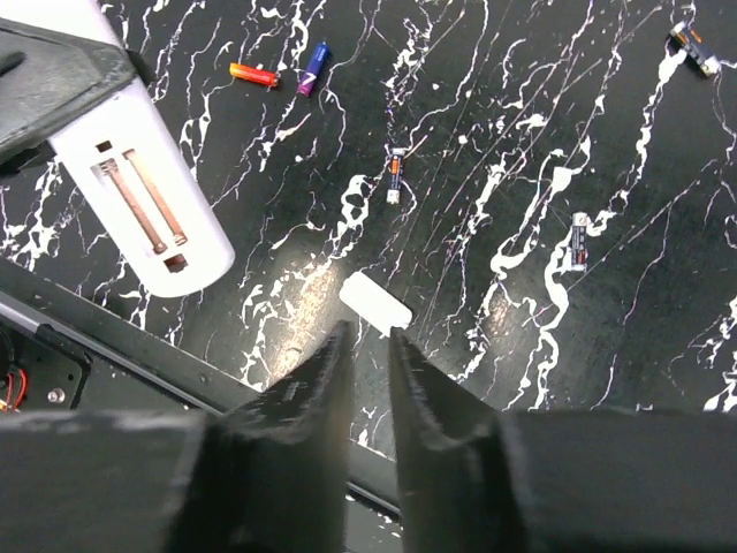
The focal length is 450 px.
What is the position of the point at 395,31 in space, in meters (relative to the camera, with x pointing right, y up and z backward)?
(0.018, 0.204, -0.365)

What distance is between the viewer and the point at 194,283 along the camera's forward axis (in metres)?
0.212

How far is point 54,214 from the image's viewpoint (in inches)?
17.06

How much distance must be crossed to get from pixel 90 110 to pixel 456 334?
0.272 m

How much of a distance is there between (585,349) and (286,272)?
24.3cm

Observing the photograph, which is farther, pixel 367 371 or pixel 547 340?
pixel 367 371

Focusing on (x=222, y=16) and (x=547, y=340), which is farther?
(x=222, y=16)

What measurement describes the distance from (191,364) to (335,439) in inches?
13.49

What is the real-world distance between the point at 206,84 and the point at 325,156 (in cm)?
13.3

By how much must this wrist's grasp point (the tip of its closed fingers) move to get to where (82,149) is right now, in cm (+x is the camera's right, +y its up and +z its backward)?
(-11.7, 7.3, -3.3)

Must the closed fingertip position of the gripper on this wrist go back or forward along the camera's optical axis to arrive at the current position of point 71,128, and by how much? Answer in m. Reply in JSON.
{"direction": "forward", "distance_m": 0.030}

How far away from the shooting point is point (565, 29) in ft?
1.109

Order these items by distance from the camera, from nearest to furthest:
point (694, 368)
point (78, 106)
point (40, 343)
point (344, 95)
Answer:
point (78, 106)
point (694, 368)
point (344, 95)
point (40, 343)

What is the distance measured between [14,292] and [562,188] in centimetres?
52.1

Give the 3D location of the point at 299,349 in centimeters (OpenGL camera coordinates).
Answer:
(-6.1, -5.7, -37.9)

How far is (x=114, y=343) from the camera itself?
42.3 centimetres

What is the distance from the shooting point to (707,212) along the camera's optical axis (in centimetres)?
31.6

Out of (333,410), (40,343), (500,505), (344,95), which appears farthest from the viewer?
(40,343)

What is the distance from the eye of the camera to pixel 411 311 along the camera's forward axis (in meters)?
0.359

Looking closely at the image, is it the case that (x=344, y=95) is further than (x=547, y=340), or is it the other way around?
(x=344, y=95)

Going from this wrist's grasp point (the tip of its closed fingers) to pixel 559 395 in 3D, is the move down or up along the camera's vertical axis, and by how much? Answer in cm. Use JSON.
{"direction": "down", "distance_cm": 6.6}

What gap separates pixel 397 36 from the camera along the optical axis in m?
0.365

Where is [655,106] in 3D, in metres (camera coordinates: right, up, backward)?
(0.206, 0.127, -0.324)

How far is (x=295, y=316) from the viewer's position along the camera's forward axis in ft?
1.247

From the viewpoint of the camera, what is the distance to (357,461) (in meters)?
0.371

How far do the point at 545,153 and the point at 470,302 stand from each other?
12.6 cm

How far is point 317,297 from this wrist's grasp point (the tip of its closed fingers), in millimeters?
231
